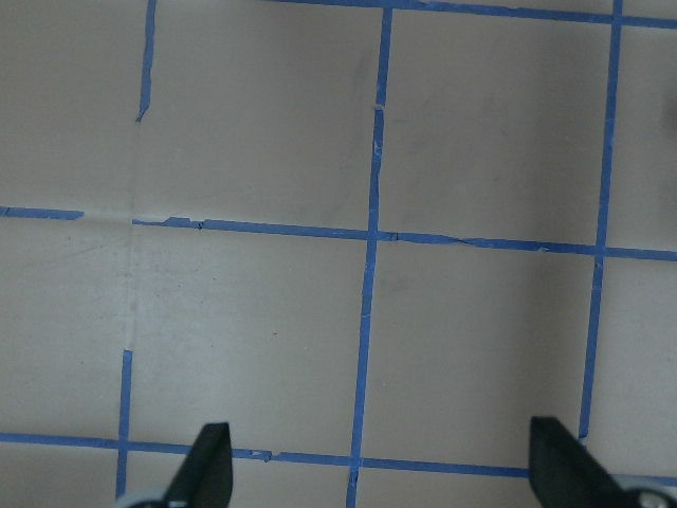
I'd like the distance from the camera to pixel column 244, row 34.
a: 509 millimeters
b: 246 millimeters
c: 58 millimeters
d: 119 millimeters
a
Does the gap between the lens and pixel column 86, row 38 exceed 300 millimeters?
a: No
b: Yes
b
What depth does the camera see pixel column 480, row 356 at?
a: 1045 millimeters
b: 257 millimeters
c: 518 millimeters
c
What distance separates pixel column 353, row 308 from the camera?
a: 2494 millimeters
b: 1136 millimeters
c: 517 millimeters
c
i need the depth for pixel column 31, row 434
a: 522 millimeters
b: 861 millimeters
a
